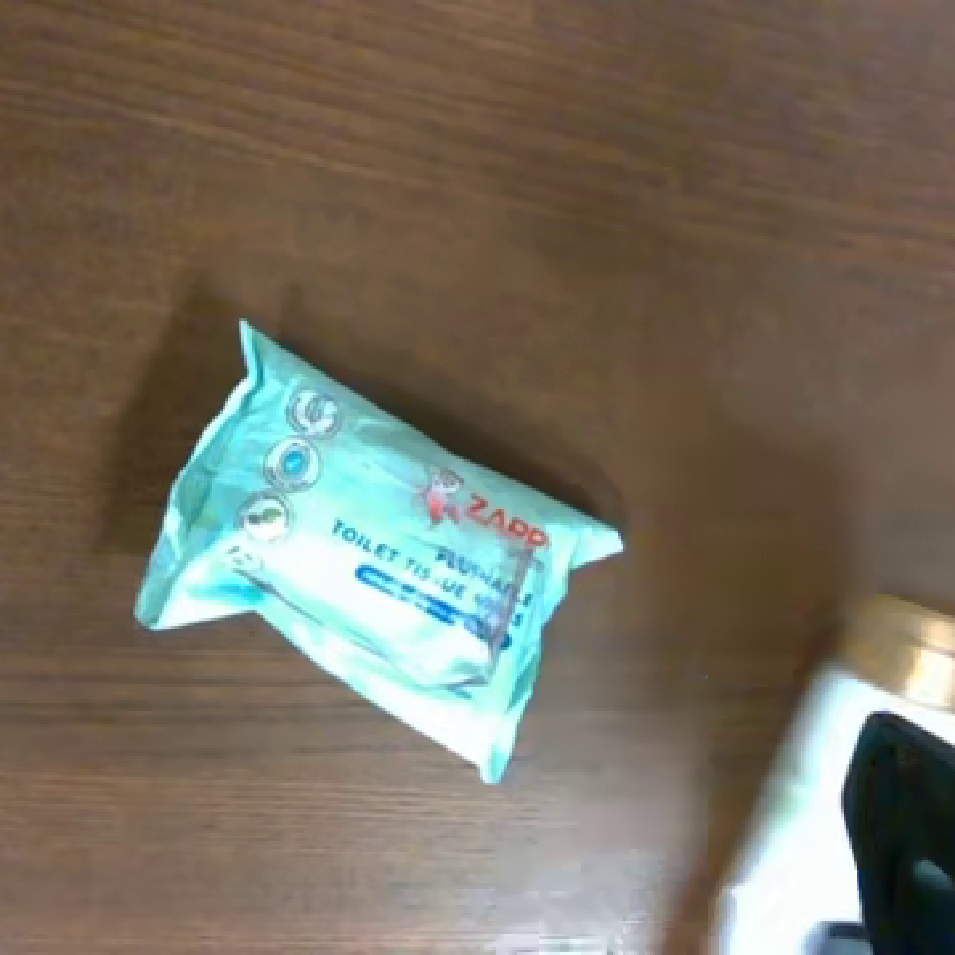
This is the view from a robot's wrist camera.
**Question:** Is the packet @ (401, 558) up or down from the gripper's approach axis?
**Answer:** down

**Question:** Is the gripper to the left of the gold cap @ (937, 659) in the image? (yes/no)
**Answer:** yes

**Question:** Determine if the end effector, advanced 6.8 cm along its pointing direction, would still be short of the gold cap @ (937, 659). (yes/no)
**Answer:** yes

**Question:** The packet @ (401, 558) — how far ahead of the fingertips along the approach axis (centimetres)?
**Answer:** 12.0 cm

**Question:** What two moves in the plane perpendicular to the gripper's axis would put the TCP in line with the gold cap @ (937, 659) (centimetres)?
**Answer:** 19.7 cm to the right and 11.3 cm down

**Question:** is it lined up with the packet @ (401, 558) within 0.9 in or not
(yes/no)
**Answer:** no

